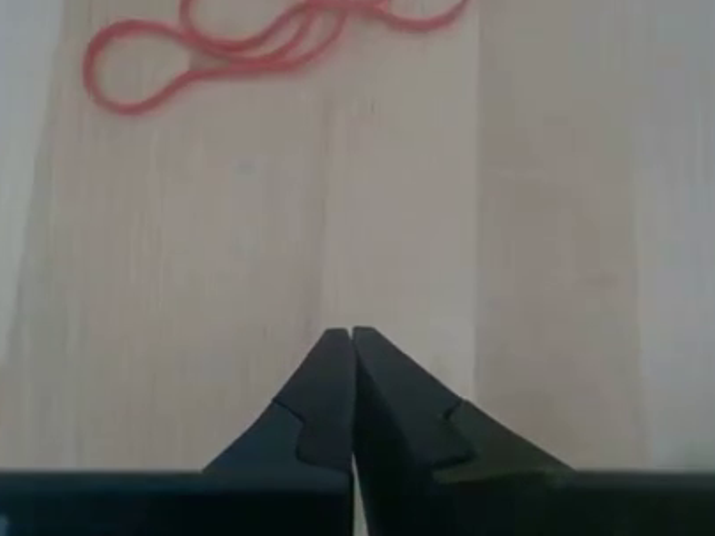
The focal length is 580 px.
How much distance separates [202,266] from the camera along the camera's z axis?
0.171m

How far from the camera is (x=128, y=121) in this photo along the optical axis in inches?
7.02

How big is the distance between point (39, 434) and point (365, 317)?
0.101 meters

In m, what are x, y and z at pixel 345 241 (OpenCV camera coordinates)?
(-0.004, -0.008, 0.176)

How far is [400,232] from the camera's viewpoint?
17.8cm

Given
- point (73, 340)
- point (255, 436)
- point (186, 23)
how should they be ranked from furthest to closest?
point (186, 23)
point (73, 340)
point (255, 436)

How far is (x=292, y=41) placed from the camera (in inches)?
7.42

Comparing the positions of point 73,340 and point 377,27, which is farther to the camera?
point 377,27

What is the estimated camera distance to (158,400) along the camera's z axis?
0.161 meters

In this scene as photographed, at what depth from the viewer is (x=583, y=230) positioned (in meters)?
0.182

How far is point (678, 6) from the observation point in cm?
20.1

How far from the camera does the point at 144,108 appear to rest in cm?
18.0

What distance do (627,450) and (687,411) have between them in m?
0.021

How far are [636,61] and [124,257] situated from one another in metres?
0.173

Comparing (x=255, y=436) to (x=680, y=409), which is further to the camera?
(x=680, y=409)

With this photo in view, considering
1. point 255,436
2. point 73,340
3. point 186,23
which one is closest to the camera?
point 255,436

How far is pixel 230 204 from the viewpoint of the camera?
0.575 ft

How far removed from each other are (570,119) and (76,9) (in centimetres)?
16.6

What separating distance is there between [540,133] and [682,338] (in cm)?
7.3

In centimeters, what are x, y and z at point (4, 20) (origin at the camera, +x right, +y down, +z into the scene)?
(-12.0, -8.4, 18.2)

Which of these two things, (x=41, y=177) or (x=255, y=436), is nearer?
(x=255, y=436)

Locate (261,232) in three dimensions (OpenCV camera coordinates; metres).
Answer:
(-0.030, -0.011, 0.174)

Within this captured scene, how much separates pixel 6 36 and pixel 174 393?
13.3cm
